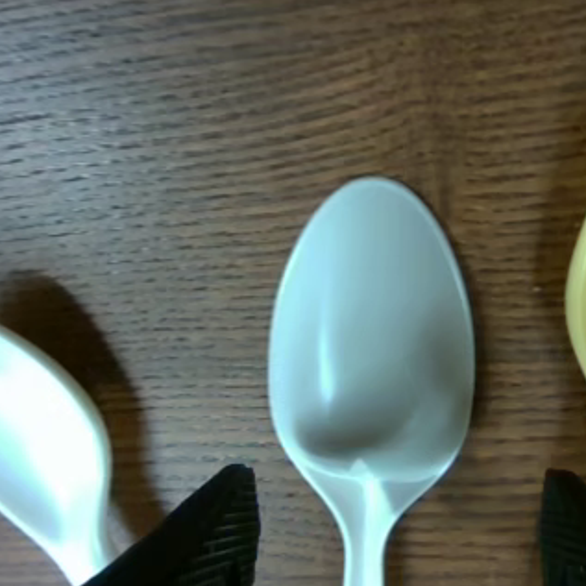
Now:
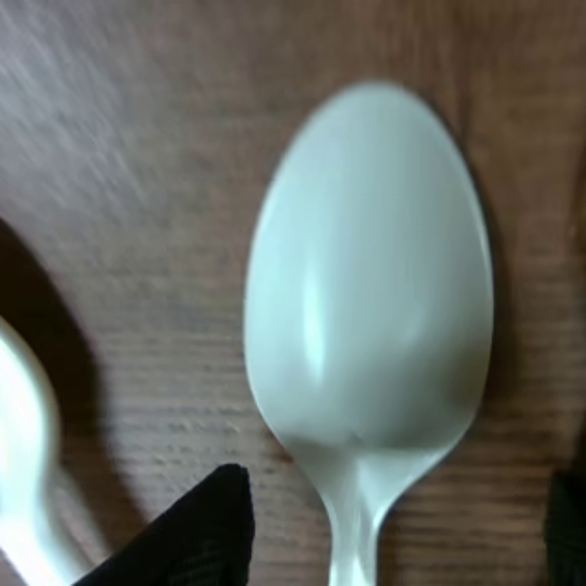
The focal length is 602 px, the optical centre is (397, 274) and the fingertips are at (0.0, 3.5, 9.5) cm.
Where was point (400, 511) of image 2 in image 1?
[403, 528]
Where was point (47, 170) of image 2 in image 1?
[103, 249]
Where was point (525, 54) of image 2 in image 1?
[492, 151]
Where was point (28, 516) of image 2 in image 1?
[86, 542]
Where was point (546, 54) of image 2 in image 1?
[508, 150]
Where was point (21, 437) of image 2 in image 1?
[80, 472]
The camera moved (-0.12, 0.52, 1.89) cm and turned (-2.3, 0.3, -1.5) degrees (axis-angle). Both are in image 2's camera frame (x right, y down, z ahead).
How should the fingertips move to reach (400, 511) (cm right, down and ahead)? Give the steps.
Same point in image 1: (403, 528)
Lens distortion: small
Without the rotation = (403, 528) rotated by (2.3, -0.3, 1.5) degrees = (394, 500)
Parallax in y = 500 − 511 = -11 px
Pixels from centre = 500 − 274 = 226 px
Depth = (focal length × move down − pixels from centre × move ahead) / parallax = (602 × 0.52 − 226 × 1.89) / (-11) = (313.04 − 427.14) / (-11) = -114.1 / (-11) = 10.4 cm
Right of the camera = (x − centre x) × depth / focal length = (400 − 397) × 10.4 / 602 = 0.1 cm
Down from the camera = (y − centre y) × depth / focal length = (511 − 274) × 10.4 / 602 = 4.1 cm
From the fingertips = (right, down, depth) − fingertips = (0.1, 4.1, 10.4) − (0.0, 3.5, 9.5) = (0.1, 0.6, 0.9) cm
Between the fingers? maybe
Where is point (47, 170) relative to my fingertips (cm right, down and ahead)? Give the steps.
Same point in image 1: (103, 249)
Lens distortion: small
Without the rotation = (103, 249) rotated by (2.3, -0.3, 1.5) degrees = (99, 217)
Parallax in x = 99 − 47 = 52 px
Pixels from centre = 99 − 397 = -298 px
Depth = (focal length × move right − pixels from centre × move ahead) / parallax = (602 × (-0.12) − (-298) × 1.89) / 52 = (-72.24 − (-563.22)) / 52 = 490.98 / 52 = 9.4 cm
Right of the camera = (x − centre x) × depth / focal length = (47 − 397) × 9.4 / 602 = -5.5 cm
Down from the camera = (y − centre y) × depth / focal length = (170 − 274) × 9.4 / 602 = -1.6 cm
From the fingertips = (right, down, depth) − fingertips = (-5.5, -1.6, 9.4) − (0.0, 3.5, 9.5) = (-5.5, -5.1, -0.1) cm
Between the fingers? no
